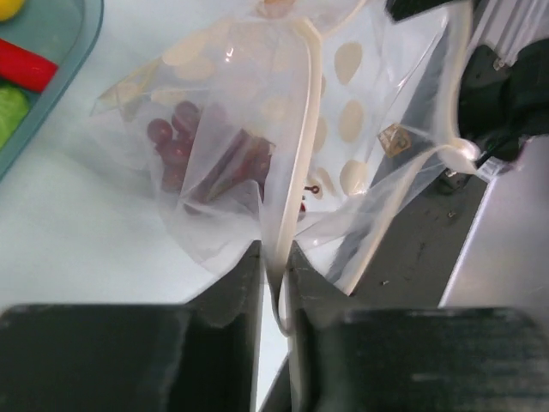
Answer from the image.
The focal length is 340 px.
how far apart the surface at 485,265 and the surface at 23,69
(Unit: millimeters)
554 mm.
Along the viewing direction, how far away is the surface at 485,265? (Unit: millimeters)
450 mm.
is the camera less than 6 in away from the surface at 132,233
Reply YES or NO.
NO.
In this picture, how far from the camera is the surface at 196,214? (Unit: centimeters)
31.7 cm.
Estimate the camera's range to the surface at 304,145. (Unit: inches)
5.0 in.
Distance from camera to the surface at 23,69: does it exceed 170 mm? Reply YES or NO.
YES.
